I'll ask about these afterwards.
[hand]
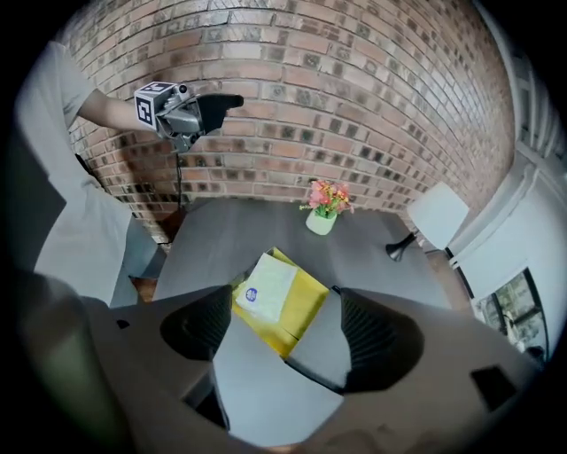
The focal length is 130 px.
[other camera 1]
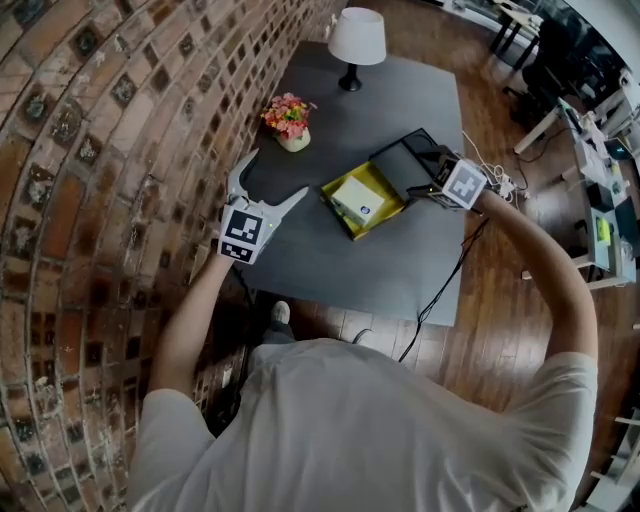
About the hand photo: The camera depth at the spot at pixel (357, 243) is fifty-three centimetres.
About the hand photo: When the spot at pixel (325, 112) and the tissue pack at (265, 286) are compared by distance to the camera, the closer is the tissue pack at (265, 286).
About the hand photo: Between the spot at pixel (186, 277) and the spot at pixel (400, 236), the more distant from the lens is the spot at pixel (400, 236).
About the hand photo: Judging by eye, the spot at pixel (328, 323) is twenty-five centimetres from the camera.
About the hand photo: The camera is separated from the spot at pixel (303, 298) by thirty-four centimetres.
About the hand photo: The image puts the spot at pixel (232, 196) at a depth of fifty-eight centimetres.
